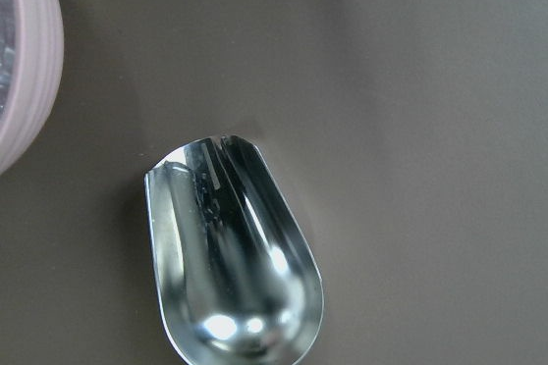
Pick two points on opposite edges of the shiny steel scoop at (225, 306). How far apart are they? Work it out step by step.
Physical size ~ 9.7 cm
Endpoints: (162, 316), (322, 291)
Size in pixels = sqrt((322 - 162)**2 + (316 - 291)**2) = 162 px
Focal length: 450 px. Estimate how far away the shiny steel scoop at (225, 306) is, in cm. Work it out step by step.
Distance from the camera = focal length * physical size / size in pixels = 450 * 9.7 / 162 = 26.9 cm
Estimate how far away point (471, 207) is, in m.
0.29
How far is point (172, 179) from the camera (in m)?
0.27
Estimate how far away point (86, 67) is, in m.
0.27
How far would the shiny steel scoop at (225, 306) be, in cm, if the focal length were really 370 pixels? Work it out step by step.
Distance from the camera = focal length * physical size / size in pixels = 370 * 9.7 / 162 = 22.2 cm
